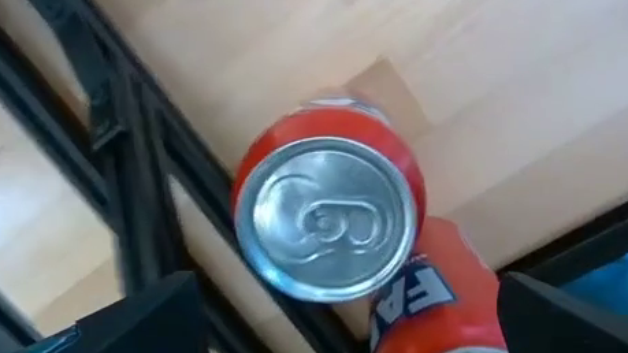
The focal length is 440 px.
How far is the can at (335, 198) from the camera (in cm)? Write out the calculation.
True size ≈ 6.1 cm
Endpoints: (251, 264), (406, 144)
Size in the image = √((406 − 251)² + (264 − 144)²) = 196 px
Depth = focal length × true size / size in the image = 440 × 6.1 / 196 = 13.7 cm
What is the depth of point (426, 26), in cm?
22.3
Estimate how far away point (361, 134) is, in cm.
13.0
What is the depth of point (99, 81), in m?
0.211
